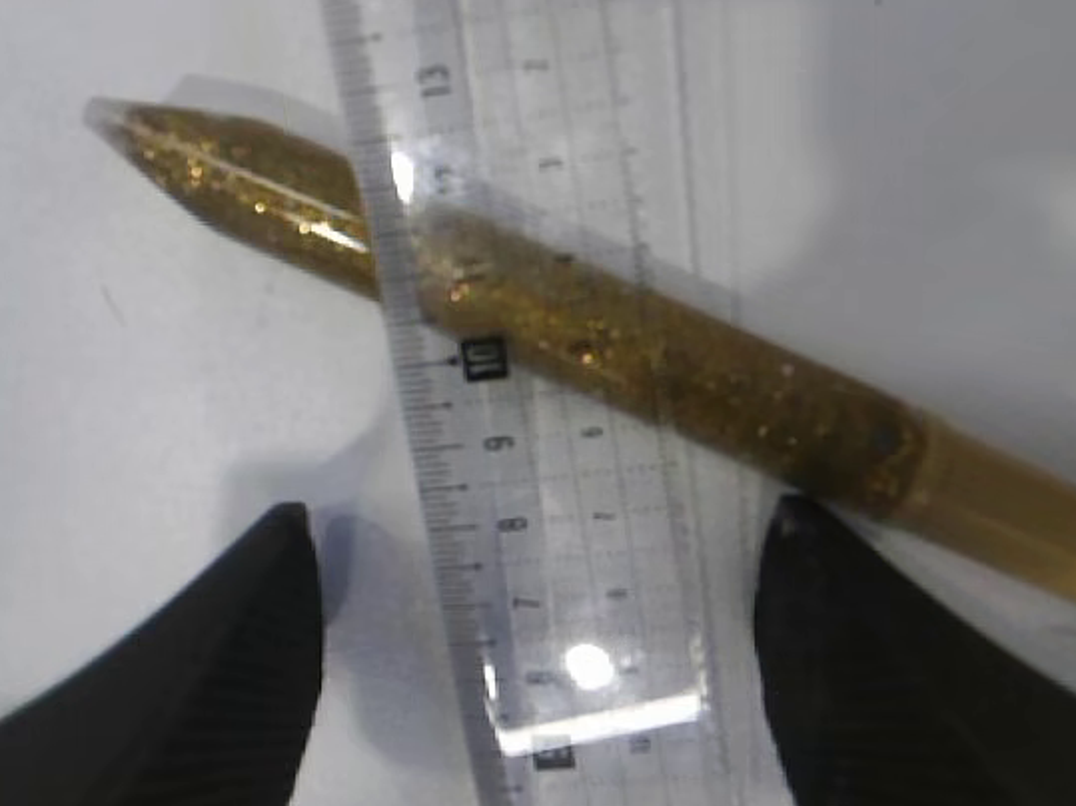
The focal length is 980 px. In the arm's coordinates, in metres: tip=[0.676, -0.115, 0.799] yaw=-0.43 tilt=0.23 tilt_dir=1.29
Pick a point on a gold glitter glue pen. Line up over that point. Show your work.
Gold glitter glue pen: at (579, 346)
Going straight down, the gripper lands at: (533, 526)
Offset right in the picture ≈ 0.005 m
Offset up in the picture ≈ 0.025 m
Picture right, in the arm's axes = (cos(yaw), sin(yaw)) = (cos(-0.43), sin(-0.43)) = (0.909, -0.417)
Picture up, in the arm's axes = (-sin(yaw), cos(yaw)) = (0.417, 0.909)
Move = offset right × picture right + offset up × picture up = 0.005 × (0.909, -0.417) + 0.025 × (0.417, 0.909) = (0.015, 0.021) m
Goal = tip + move = (0.676, -0.115) + (0.015, 0.021) = (0.691, -0.094) m
Length of the move = √(0.015² + 0.021²) = 0.026 m
Lined up before the move (within 0.02 m)? 0.026 ≥ 0.02, so no
